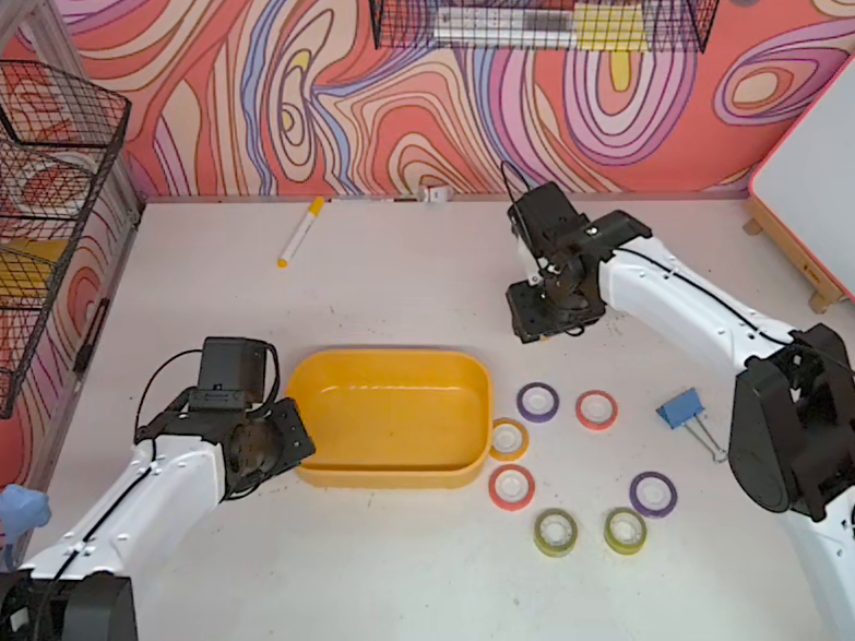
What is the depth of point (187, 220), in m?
1.25
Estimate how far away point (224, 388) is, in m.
0.70
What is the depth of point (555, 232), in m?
0.81
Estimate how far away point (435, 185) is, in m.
1.24
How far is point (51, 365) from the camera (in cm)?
105.3
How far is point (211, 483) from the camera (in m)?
0.61
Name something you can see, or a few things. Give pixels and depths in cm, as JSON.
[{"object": "yellow item in left basket", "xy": [6, 271], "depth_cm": 72.5}, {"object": "blue cloth", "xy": [21, 510], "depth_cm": 67.0}]
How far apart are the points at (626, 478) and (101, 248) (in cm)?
82.5
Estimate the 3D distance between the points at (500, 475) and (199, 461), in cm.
42.2
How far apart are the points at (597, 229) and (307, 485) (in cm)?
46.0
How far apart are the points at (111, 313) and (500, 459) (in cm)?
57.6
